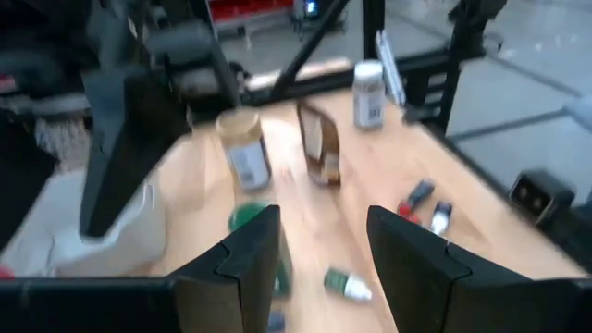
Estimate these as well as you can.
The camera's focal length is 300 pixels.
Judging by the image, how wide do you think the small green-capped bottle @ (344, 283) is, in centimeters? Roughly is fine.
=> 2 cm
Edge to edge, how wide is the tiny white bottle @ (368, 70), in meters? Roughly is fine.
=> 0.05 m
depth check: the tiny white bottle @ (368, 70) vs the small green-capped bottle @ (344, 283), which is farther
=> The tiny white bottle
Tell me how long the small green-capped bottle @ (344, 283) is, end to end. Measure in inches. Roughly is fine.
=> 2 in
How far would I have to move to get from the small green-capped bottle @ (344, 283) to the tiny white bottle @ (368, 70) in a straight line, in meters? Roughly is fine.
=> 0.34 m
